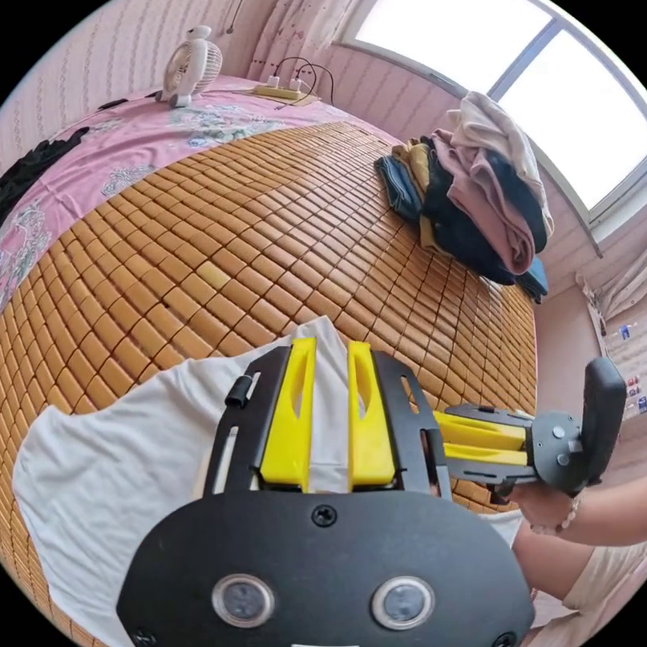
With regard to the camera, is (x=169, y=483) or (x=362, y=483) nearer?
(x=362, y=483)

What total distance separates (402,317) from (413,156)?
0.40 metres

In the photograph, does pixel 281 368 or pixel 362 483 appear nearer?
pixel 362 483

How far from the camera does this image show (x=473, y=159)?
1.003 feet

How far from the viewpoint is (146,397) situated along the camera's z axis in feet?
0.56

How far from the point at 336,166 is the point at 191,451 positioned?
1.977 feet

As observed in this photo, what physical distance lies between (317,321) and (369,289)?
105mm

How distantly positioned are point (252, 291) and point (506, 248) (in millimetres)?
473

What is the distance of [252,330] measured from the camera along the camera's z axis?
241 mm

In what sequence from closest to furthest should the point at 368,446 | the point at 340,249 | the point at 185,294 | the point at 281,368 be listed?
the point at 368,446, the point at 281,368, the point at 185,294, the point at 340,249

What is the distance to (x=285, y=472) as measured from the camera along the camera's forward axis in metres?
0.06

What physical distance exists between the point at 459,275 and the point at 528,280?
40.5 centimetres

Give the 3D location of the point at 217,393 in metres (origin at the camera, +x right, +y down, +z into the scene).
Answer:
(-0.101, 0.064, 0.195)

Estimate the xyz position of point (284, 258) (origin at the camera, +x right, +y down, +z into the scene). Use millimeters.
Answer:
(-53, -88, 299)

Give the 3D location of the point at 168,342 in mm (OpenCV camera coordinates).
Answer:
(-161, 18, 205)

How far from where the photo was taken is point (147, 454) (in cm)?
14.9

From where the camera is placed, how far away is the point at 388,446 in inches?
2.57

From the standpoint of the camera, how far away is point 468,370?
0.32m

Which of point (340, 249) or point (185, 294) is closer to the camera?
point (185, 294)

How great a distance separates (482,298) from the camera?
43.1cm

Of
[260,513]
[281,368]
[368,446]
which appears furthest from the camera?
[281,368]

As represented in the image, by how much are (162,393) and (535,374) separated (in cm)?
72.6

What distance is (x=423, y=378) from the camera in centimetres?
28.4
